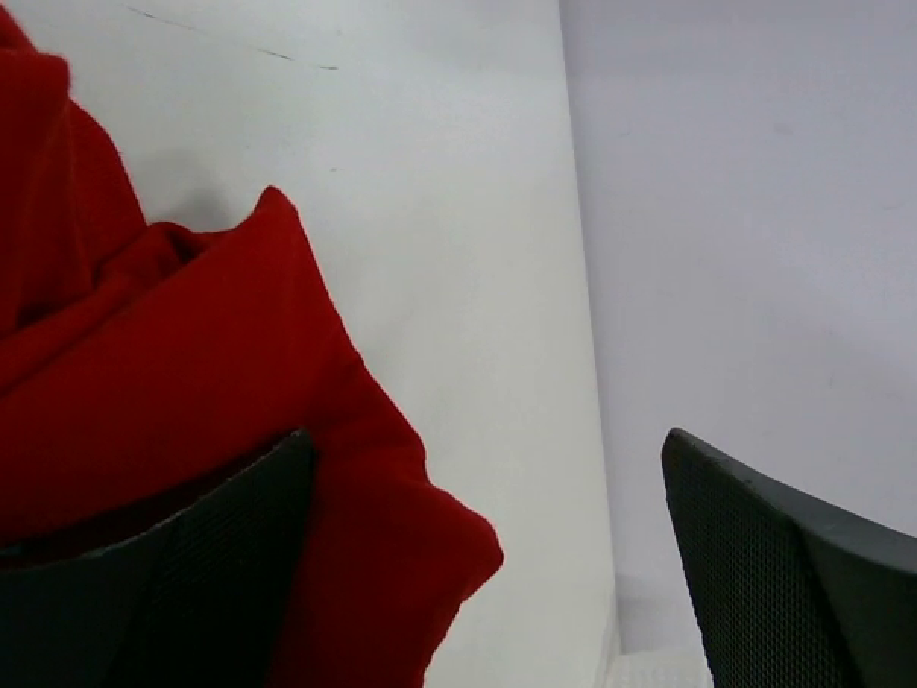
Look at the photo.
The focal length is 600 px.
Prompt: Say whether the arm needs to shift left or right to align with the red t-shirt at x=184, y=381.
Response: left

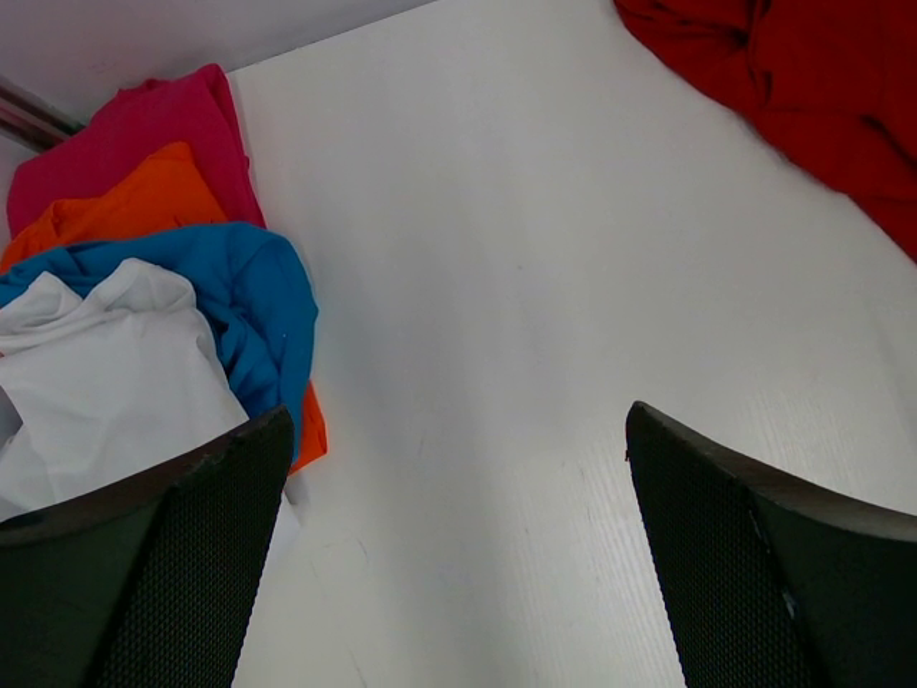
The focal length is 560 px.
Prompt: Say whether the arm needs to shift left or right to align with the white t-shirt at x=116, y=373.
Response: left

